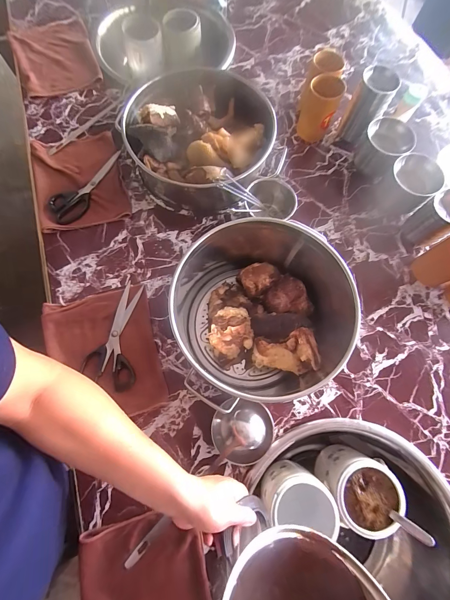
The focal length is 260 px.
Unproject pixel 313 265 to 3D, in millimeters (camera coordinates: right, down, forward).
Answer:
(234, -92, 694)

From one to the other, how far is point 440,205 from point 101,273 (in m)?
0.777

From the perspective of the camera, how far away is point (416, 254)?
0.657m

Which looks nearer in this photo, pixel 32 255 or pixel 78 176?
pixel 78 176

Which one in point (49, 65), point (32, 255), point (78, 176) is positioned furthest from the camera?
point (32, 255)

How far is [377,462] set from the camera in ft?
1.690

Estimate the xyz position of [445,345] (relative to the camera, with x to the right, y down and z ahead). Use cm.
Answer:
(49.5, 10.3, 59.1)

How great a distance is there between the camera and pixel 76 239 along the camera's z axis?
25.28 inches

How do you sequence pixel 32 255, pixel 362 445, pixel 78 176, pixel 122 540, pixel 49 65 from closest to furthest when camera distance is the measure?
pixel 122 540
pixel 362 445
pixel 78 176
pixel 49 65
pixel 32 255

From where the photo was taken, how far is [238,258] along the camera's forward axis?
74.7cm

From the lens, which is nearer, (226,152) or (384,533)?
(384,533)

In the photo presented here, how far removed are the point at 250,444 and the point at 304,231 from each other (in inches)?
16.90

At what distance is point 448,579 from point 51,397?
2.478 ft

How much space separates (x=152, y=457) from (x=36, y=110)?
934 mm

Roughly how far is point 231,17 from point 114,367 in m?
1.233

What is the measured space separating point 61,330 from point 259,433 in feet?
1.527

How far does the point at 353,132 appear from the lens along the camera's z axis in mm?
729

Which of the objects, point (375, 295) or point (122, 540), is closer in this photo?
point (122, 540)

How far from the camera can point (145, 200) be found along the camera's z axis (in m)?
0.673

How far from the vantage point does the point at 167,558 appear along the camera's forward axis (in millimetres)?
463

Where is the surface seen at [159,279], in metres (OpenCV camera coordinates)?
(-0.152, -0.047, 0.613)

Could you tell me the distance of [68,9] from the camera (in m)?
0.844

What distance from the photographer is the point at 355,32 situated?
91.0 centimetres
